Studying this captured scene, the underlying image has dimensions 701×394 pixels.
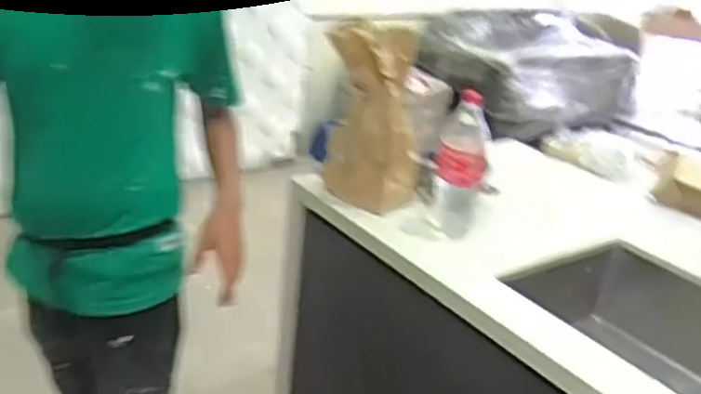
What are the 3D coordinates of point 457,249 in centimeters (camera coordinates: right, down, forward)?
(23.8, 11.7, 156.4)

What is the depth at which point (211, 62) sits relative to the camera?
4.133ft

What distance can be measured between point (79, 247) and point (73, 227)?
41 mm

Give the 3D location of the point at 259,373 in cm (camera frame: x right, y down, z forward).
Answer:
(-26.1, 50.8, 203.2)

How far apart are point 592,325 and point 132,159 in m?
1.043

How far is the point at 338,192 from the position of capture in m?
1.623

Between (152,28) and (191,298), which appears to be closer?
(152,28)

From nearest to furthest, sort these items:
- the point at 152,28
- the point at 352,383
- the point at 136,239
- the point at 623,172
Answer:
the point at 152,28 < the point at 136,239 < the point at 352,383 < the point at 623,172

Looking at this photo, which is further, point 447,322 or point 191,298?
point 191,298

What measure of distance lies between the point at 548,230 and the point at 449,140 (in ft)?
1.155

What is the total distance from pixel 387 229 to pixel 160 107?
54.1 cm

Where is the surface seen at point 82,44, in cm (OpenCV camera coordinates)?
(-44.3, -25.2, 116.3)

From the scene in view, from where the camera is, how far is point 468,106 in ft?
4.505

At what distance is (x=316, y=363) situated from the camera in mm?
1772

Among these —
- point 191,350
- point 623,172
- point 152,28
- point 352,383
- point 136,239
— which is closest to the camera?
point 152,28

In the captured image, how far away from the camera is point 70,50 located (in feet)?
3.836

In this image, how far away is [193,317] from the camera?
2036 mm

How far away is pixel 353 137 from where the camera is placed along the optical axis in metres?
1.545

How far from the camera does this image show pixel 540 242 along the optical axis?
1.590 metres

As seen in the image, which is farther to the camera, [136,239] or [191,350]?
[191,350]

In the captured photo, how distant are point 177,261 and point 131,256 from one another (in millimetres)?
88

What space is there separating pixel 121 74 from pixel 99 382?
61.0cm

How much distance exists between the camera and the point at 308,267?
174.1cm
